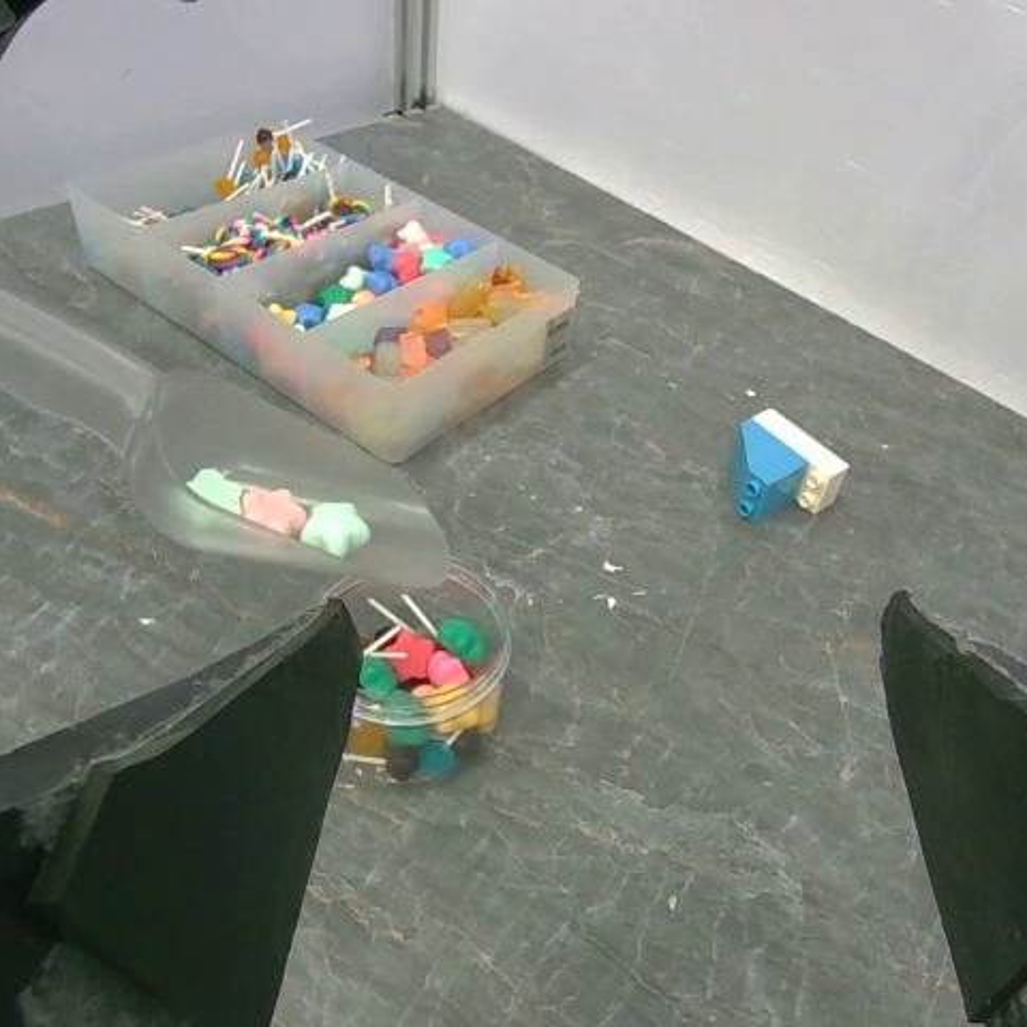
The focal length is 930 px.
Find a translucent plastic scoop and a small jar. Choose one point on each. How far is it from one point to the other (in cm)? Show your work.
Translucent plastic scoop: pixel (180, 422), depth ≈ 29.1 cm
Small jar: pixel (420, 737), depth ≈ 37.4 cm
Gap across the image ≈ 13.2 cm
Depth gap = 37.4 − 29.1 = 8.3 cm
Total distance = √(gap across the image² + depth gap²) = √(13.2² + 8.3²) = 15.6 cm
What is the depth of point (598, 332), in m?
0.663
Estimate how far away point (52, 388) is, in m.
0.277
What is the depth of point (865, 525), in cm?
56.3
